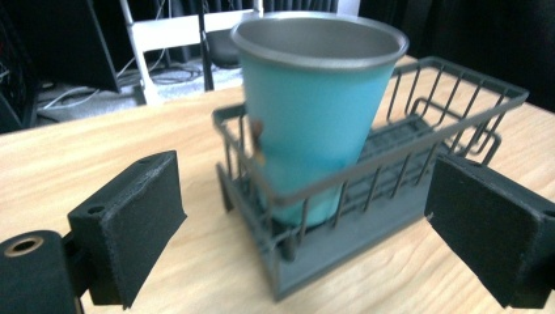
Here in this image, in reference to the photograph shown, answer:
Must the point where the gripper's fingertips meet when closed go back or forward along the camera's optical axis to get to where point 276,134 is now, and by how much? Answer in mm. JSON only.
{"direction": "forward", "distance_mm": 28}

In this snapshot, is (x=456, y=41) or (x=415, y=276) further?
(x=456, y=41)

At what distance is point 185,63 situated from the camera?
206.4 centimetres

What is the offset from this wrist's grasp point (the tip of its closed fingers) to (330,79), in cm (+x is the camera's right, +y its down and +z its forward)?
(1.1, -3.8, 0.1)

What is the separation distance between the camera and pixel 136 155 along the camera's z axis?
0.314 m

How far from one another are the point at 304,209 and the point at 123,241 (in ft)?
0.329

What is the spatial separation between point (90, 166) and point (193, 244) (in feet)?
0.520

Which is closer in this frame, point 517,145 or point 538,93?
point 517,145

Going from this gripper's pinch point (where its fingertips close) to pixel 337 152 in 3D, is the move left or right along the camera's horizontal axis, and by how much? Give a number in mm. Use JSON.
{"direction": "right", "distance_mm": 20}

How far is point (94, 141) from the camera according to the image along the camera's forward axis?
332 millimetres

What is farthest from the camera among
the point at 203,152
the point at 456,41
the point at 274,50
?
the point at 456,41

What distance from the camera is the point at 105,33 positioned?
1747 mm

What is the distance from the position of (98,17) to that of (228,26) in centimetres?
78.5

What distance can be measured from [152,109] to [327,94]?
33.9cm

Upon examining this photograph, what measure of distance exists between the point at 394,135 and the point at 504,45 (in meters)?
1.239

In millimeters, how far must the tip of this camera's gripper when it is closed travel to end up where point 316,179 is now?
30

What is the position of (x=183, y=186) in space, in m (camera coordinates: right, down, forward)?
(-0.090, 0.029, 0.277)

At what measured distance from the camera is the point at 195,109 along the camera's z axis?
15.56 inches

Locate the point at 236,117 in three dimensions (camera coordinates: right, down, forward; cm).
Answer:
(-2.7, -2.7, 19.5)

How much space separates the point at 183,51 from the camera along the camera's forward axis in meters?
1.994

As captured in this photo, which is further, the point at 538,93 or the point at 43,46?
the point at 43,46

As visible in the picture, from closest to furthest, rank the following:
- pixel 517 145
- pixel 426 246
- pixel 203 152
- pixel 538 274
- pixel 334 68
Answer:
pixel 538 274
pixel 334 68
pixel 426 246
pixel 203 152
pixel 517 145

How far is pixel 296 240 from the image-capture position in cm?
19.4

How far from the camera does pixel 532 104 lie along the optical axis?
3.556 ft

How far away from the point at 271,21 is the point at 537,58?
4.395ft

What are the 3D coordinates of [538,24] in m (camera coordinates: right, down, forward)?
(0.951, -0.480, 1.024)

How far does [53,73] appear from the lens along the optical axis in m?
1.599
